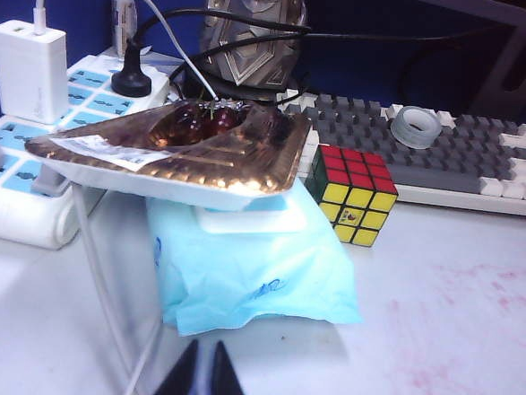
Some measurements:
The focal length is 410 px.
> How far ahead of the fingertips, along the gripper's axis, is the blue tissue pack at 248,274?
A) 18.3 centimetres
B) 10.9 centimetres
B
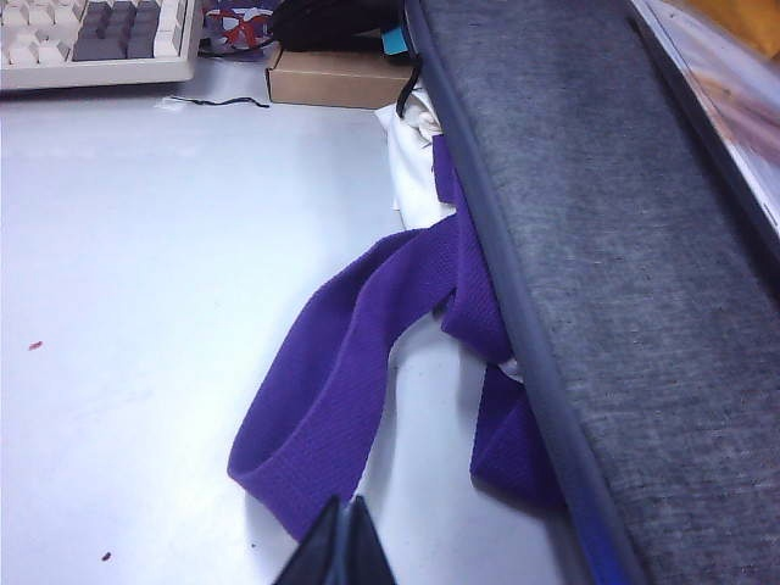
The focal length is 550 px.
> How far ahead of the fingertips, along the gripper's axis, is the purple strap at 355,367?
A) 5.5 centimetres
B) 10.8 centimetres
B
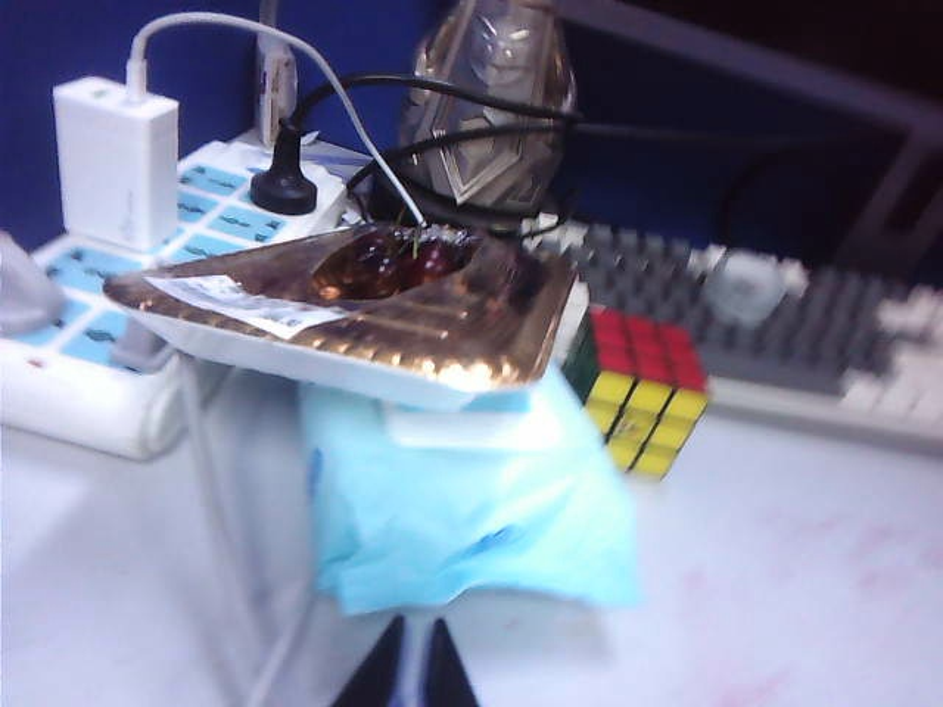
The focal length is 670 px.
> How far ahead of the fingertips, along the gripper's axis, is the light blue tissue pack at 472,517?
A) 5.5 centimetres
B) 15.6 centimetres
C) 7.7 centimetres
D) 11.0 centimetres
D
